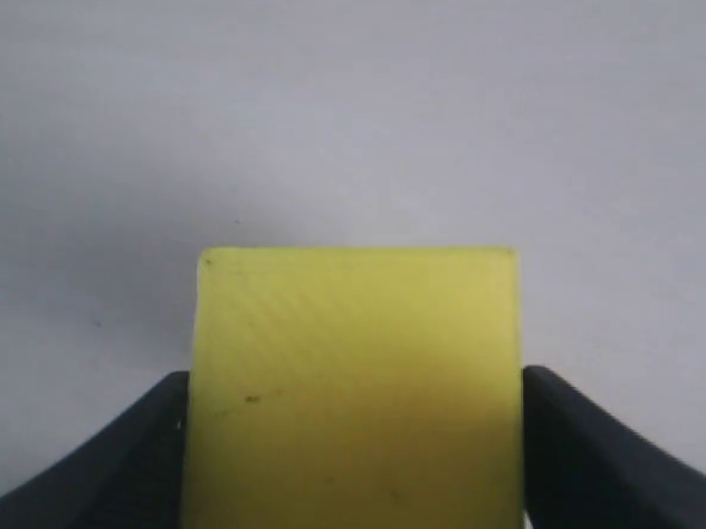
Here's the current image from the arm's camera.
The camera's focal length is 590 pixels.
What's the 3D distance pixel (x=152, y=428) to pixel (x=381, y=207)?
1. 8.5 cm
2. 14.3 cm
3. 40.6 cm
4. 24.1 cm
2

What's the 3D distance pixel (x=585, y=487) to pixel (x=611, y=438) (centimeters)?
0.8 cm.

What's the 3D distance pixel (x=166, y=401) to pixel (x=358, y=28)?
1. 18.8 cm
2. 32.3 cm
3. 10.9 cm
1

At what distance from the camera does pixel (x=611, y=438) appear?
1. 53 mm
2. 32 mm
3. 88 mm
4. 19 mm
3

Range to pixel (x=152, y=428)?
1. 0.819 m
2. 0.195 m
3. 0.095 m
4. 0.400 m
3

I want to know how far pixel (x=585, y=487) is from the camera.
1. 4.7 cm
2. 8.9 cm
2

